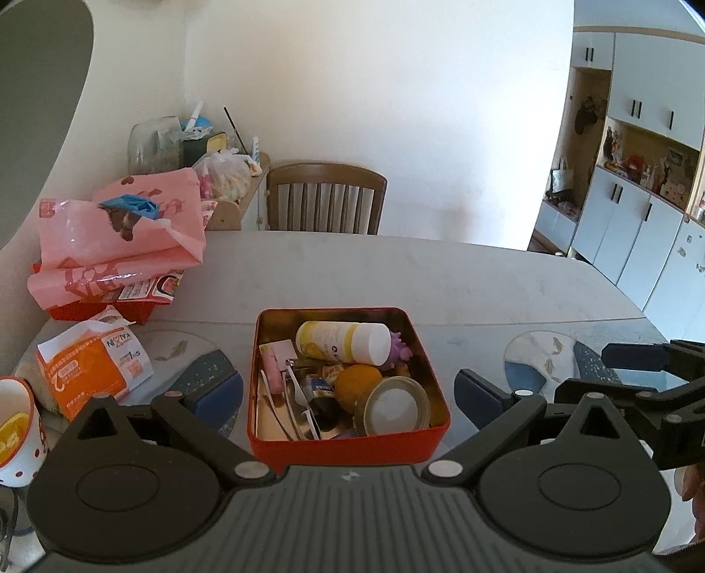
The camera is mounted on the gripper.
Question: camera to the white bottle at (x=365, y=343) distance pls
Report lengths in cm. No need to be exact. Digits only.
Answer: 33

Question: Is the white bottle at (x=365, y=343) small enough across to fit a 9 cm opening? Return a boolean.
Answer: True

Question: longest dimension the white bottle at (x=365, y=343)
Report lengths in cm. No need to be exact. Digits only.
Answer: 11

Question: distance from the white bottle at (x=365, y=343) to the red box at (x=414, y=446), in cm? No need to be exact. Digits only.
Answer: 11

